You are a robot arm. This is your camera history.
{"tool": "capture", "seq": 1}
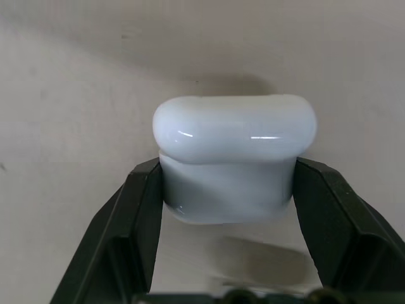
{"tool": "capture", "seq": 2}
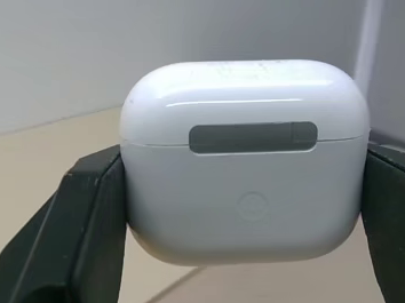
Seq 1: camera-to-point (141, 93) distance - 9 centimeters
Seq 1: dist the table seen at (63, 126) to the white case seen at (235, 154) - 7 centimeters
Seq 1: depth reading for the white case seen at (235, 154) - 8 centimeters
